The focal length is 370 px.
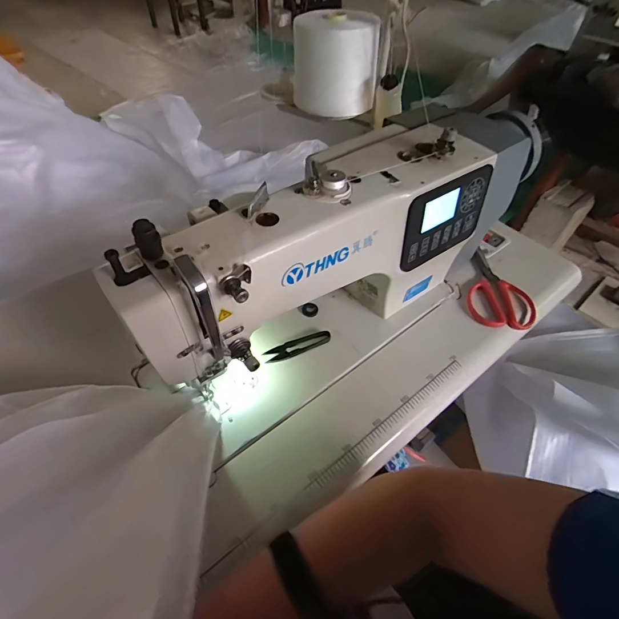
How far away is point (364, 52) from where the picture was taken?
688mm

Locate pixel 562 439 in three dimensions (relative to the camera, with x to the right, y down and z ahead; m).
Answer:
(0.403, 0.208, 0.587)

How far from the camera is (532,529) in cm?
26.5

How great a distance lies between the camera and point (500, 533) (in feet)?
0.89

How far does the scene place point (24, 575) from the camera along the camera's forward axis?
29.7 centimetres

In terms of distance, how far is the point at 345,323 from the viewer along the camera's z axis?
559 millimetres

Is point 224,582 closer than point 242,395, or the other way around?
point 224,582

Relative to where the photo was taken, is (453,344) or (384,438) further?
(453,344)

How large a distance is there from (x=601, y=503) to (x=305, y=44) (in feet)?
2.69

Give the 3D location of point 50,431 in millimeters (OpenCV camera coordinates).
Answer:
(-258, 122, 367)

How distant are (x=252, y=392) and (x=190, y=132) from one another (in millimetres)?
1920

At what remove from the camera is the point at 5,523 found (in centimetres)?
31.1

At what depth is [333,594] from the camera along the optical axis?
28.3 centimetres

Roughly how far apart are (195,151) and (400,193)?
1931mm

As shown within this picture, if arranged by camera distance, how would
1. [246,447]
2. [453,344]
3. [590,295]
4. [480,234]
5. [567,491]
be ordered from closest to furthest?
[567,491]
[246,447]
[453,344]
[480,234]
[590,295]

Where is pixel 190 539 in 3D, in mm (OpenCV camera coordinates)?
(-99, 191, 305)

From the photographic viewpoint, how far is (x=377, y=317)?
57.0 cm

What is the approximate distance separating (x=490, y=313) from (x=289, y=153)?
1654 millimetres

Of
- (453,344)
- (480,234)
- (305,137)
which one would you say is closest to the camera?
(453,344)

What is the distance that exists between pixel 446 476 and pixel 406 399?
18.0cm

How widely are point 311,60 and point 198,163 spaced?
1.50m

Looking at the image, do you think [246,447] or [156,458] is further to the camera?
[246,447]

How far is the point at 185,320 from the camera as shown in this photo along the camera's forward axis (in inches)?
11.98
